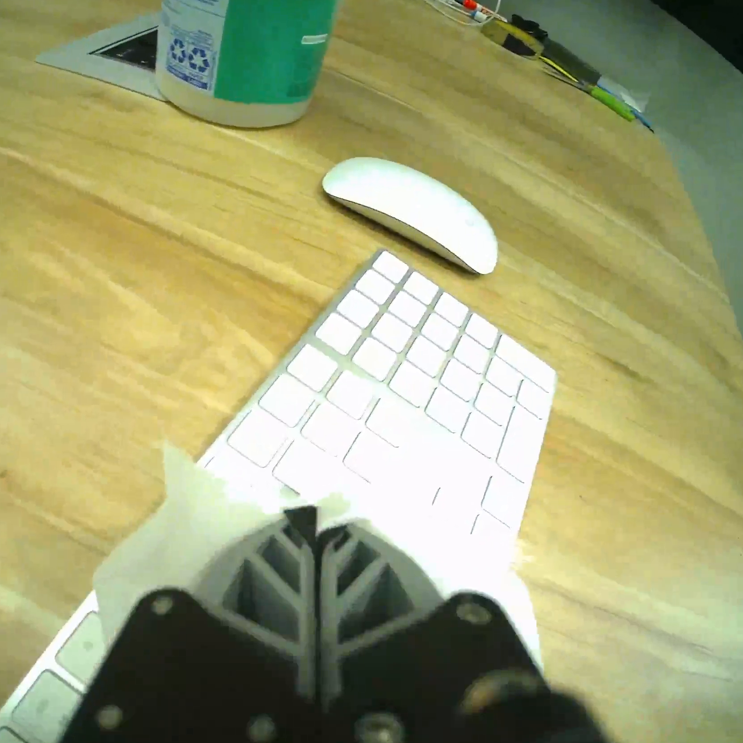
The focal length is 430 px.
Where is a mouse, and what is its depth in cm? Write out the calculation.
Position in the image: (415, 211)
Opposite edges: (336, 165), (497, 249)
Apparent size = √((497 - 336)² + (249 - 165)²) = 182 px
Real size ≈ 10.8 cm
Depth = focal length · real size / apparent size = 430 · 10.8 / 182 = 25.5 cm
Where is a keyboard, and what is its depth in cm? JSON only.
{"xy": [418, 388], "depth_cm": 18.4}
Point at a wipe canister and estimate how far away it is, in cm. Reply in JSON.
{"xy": [252, 43], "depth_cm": 21.5}
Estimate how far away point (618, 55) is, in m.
0.786
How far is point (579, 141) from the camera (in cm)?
45.5
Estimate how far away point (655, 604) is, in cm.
17.1
